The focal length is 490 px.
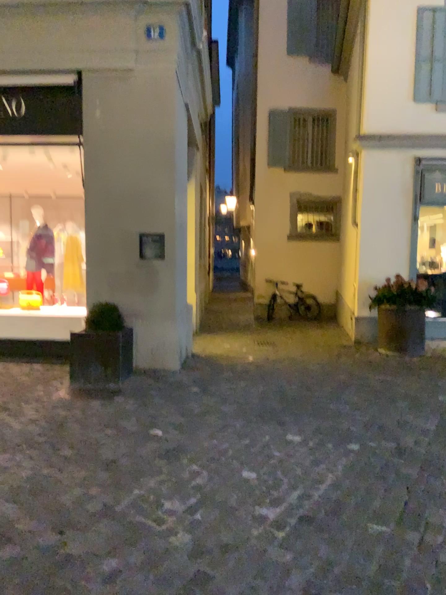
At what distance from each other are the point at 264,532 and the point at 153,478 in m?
0.78

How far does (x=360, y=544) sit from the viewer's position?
84.6 inches

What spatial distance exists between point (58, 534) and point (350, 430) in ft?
7.35

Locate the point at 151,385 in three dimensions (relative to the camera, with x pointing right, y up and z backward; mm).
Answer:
(-685, -914, -4770)

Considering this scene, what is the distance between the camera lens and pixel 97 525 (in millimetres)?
2266

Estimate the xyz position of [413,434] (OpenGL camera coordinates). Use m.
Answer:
(1.39, -1.04, -3.59)

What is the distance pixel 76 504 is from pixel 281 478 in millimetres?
1097

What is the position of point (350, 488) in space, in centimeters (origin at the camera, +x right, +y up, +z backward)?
(70, -107, -268)

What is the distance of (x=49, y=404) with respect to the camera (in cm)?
408

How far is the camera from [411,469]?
2.97m

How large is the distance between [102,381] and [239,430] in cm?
174

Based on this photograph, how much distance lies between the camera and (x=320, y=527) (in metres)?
2.26

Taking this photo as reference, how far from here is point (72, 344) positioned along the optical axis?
4.98 metres

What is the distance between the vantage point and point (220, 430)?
359cm

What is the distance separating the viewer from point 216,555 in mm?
2041

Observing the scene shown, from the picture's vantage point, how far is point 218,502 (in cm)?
247
